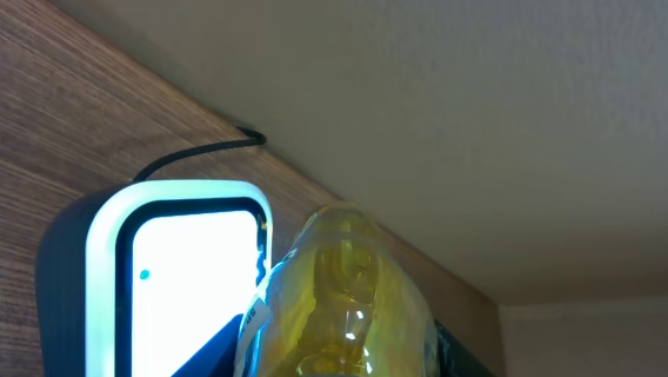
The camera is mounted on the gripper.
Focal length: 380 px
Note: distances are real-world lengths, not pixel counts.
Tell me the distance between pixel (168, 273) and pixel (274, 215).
about 172 mm
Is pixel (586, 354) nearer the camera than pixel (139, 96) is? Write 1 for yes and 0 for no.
0
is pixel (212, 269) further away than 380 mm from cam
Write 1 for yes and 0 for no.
0
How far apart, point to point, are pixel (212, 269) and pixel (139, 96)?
about 146 mm
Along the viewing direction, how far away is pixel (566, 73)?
about 243 mm
